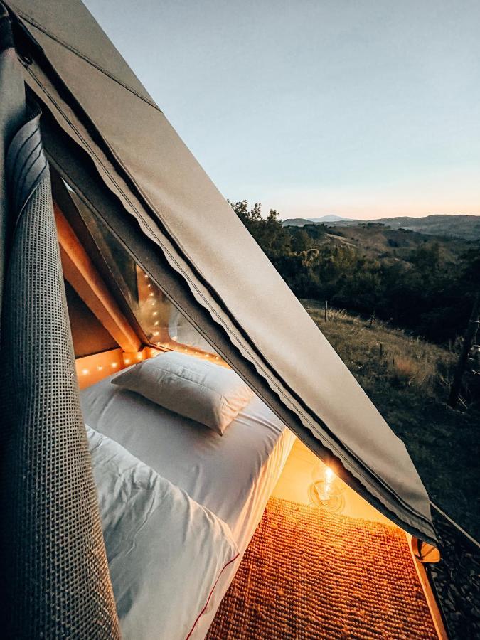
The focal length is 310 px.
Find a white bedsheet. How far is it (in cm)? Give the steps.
Position in the image: (196, 448)
Endpoints: (81, 401), (277, 478)
Size in the image = √((277 - 81)² + (478 - 401)²) = 211 px
True size ≈ 82.5 cm
Distance = focal length × true size / size in the image = 310 × 82.5 / 211 = 121.2 cm
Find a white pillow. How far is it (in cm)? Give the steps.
Position in the image: (190, 388)
Endpoints: (124, 371), (247, 404)
Size in the image = √((247 - 124)² + (404 - 371)²) = 127 px
True size ≈ 55.5 cm
Distance = focal length × true size / size in the image = 310 × 55.5 / 127 = 135.5 cm
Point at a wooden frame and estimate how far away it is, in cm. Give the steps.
Position in the image: (92, 286)
Endpoints: (53, 203), (131, 351)
Size in the image = √((131 - 53)² + (351 - 203)²) = 167 px
True size ≈ 87.4 cm
Distance = focal length × true size / size in the image = 310 × 87.4 / 167 = 162.2 cm
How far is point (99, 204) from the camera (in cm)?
65.6
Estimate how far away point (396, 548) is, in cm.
124.3
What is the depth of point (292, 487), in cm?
145.5
